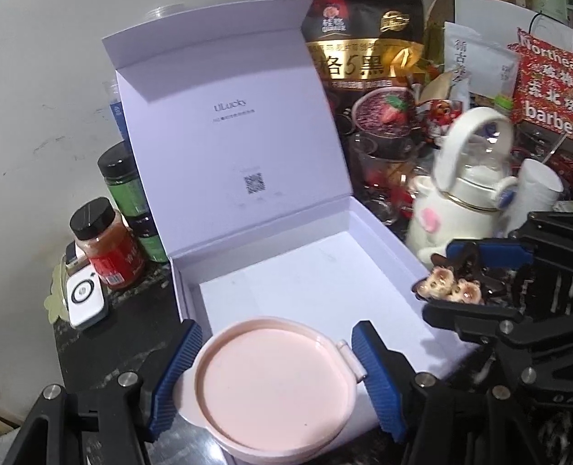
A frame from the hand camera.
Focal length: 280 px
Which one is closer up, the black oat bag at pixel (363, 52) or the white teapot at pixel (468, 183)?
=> The white teapot is in front.
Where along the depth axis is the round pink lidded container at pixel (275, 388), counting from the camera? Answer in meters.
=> 0.085 m or so.
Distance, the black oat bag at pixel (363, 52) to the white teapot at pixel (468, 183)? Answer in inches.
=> roughly 8.5 in
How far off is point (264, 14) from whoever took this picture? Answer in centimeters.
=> Approximately 23.9 cm.
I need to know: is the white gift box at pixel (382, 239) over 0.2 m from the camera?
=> yes
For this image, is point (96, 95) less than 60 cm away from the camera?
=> yes
